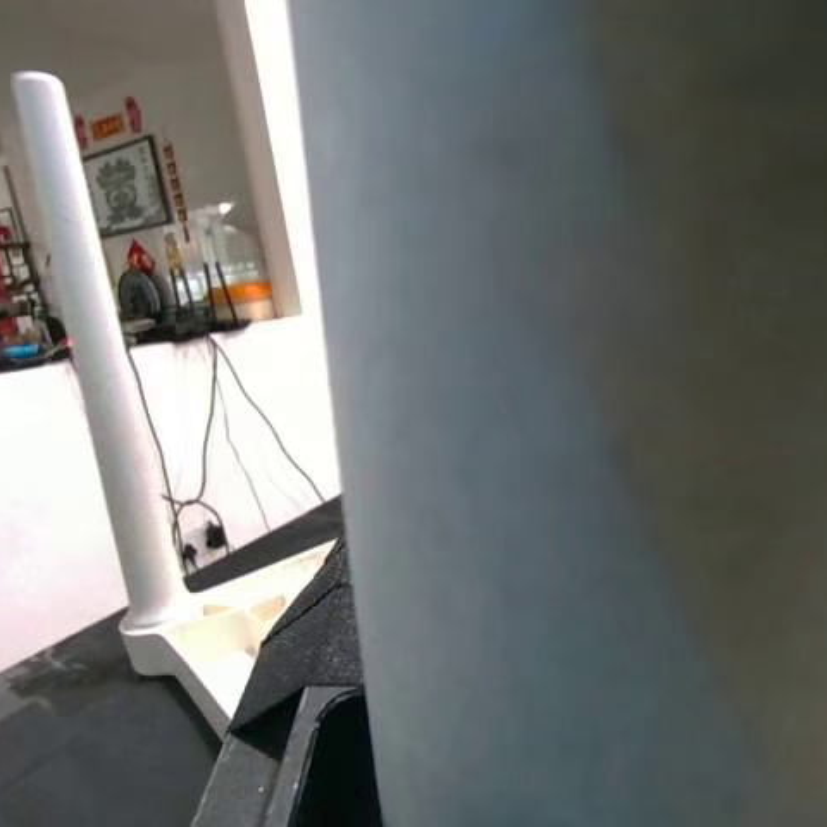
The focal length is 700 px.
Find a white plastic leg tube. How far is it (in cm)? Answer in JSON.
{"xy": [131, 481], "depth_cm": 49.0}
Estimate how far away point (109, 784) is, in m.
0.376
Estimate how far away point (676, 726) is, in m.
0.053
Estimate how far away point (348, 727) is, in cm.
6.6
